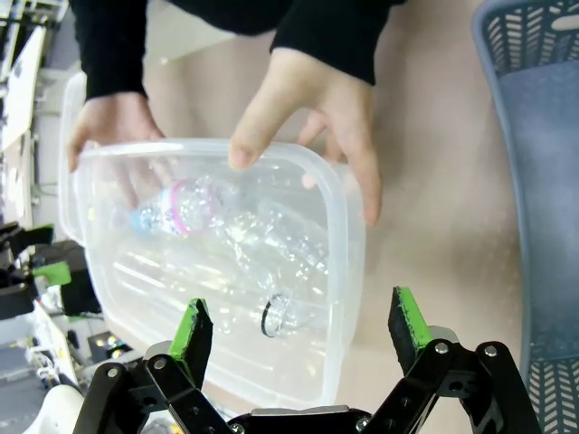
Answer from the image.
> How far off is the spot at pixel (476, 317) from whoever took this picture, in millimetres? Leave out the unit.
279
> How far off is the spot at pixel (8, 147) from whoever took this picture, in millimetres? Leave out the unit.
1462
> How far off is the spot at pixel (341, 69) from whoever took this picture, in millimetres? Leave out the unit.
197
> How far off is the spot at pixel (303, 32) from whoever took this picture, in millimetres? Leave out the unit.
189
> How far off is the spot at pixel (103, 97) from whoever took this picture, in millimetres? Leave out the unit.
320
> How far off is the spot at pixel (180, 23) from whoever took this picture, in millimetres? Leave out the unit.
1559
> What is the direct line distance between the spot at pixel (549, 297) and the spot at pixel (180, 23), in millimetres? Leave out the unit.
1989
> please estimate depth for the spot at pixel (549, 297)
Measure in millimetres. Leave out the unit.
236
